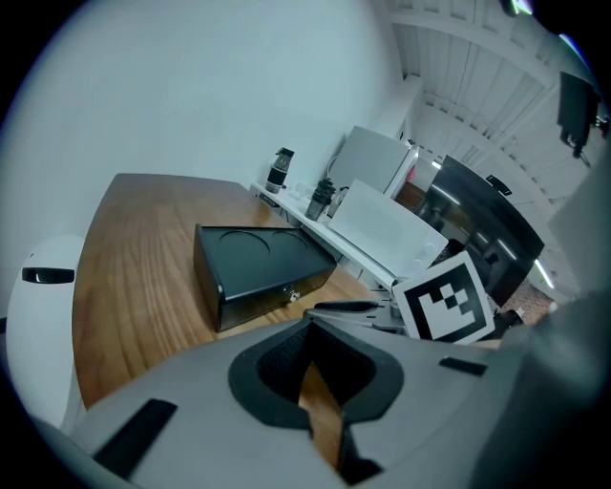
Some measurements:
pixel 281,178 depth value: 72.3 cm.
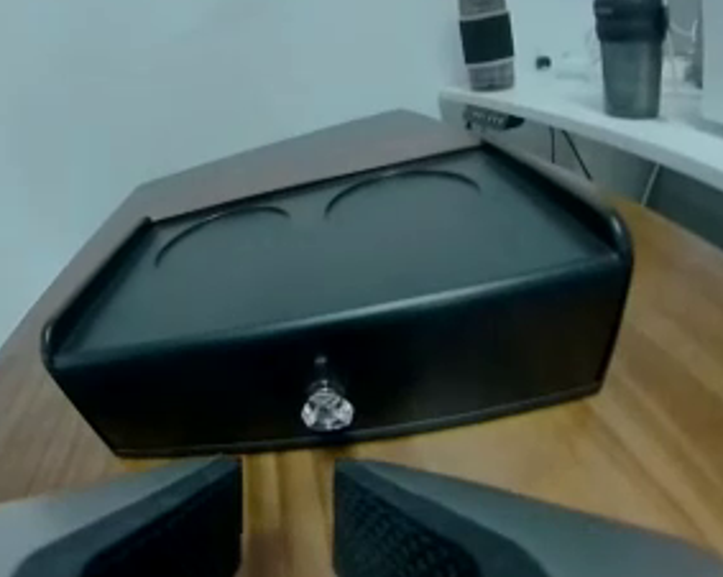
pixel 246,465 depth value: 16.5 cm.
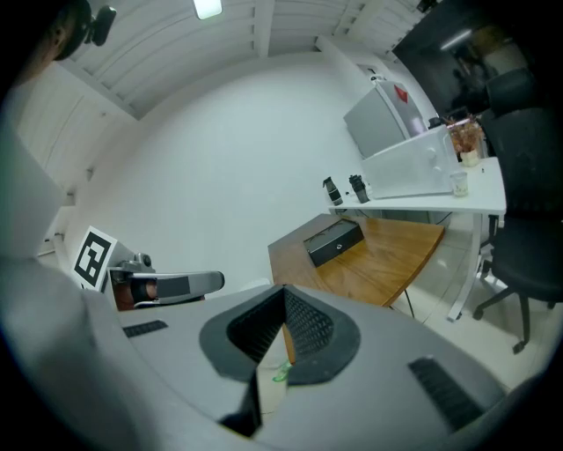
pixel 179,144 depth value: 95.4 cm.
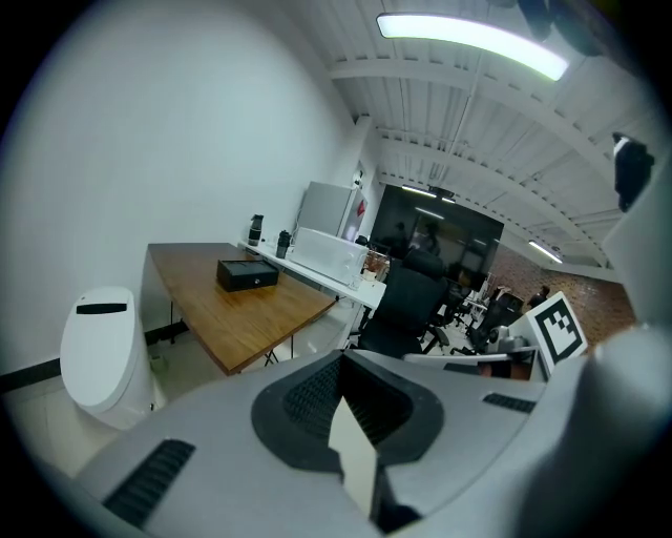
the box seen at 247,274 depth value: 58.3 cm.
